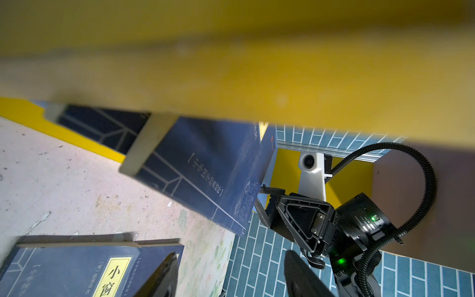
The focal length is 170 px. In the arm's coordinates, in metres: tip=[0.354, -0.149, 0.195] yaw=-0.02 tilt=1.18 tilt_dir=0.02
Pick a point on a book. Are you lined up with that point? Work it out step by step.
Book: pixel (94, 269)
Where the gripper would land if lowered vertically: (46, 188)
Gap right in the picture ≈ 0.001 m
Gap up in the picture ≈ -0.101 m
Picture right, in the arm's axes = (cos(yaw), sin(yaw)) = (cos(-0.02), sin(-0.02)) = (1.000, -0.020)
Picture up, in the arm's axes = (-sin(yaw), cos(yaw)) = (0.020, 1.000)
Move = gap right * picture right + gap up * picture up = 0.001 * (1.000, -0.020) + (-0.101) * (0.020, 1.000) = (-0.001, -0.101) m
Target = tip + move = (0.354, -0.149) + (-0.001, -0.101) = (0.353, -0.250) m
Distance to move = sqrt((-0.001)^2 + (-0.101)^2) = 0.101 m
Lined up (within 0.02 m)? 0.101 >= 0.02, so no
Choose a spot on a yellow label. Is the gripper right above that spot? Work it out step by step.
Yellow label: pixel (117, 264)
Where the gripper would land if lowered vertically: (46, 188)
Gap right in the picture ≈ 0.023 m
Gap up in the picture ≈ -0.121 m
Picture right, in the arm's axes = (cos(yaw), sin(yaw)) = (cos(-0.02), sin(-0.02)) = (1.000, -0.020)
Picture up, in the arm's axes = (-sin(yaw), cos(yaw)) = (0.020, 1.000)
Move = gap right * picture right + gap up * picture up = 0.023 * (1.000, -0.020) + (-0.121) * (0.020, 1.000) = (0.021, -0.121) m
Target = tip + move = (0.354, -0.149) + (0.021, -0.121) = (0.375, -0.270) m
Distance to move = sqrt(0.021^2 + (-0.121)^2) = 0.123 m
Lined up (within 0.02 m)? 0.123 >= 0.02, so no
